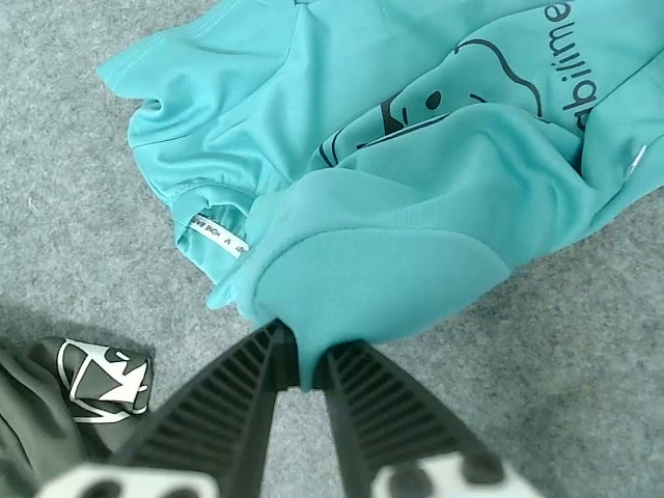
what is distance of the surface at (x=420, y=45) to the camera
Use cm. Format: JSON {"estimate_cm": 26}
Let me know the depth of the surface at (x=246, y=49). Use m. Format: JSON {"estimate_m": 0.27}
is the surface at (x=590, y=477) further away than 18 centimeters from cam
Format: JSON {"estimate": true}
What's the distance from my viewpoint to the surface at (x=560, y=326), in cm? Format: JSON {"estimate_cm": 27}
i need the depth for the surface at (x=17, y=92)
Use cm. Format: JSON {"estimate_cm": 32}
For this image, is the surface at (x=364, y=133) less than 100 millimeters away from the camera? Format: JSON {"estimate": false}
